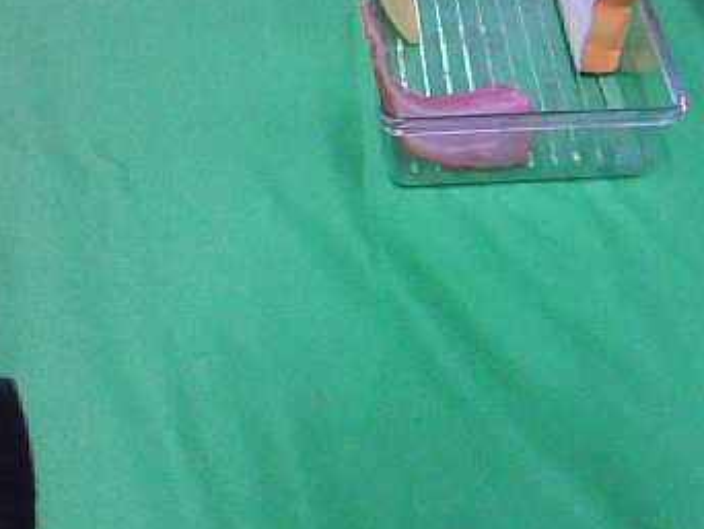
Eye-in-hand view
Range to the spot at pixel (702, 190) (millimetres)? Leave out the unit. 453
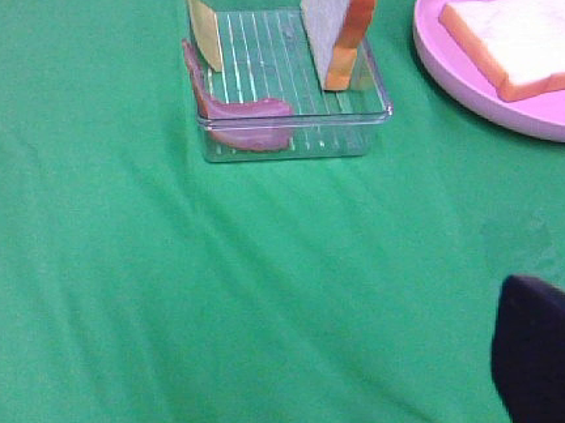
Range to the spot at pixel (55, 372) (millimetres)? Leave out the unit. 357
